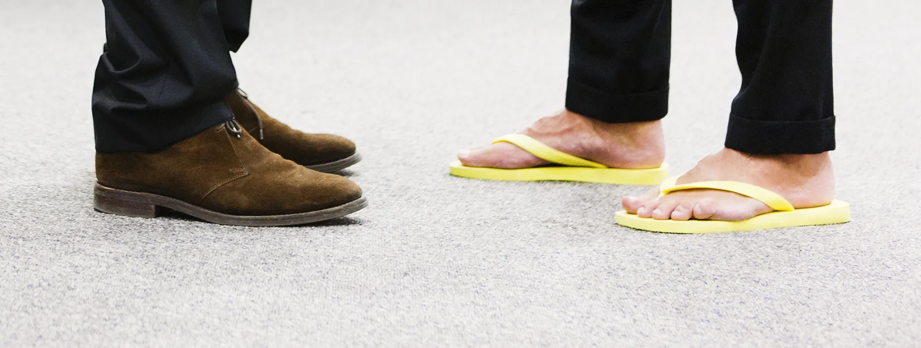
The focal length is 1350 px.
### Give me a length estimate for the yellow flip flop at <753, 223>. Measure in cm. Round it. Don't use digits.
Twenty-six centimetres.

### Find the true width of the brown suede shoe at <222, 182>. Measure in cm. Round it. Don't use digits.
Eleven centimetres.

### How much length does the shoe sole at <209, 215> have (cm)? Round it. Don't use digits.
Thirty-one centimetres.

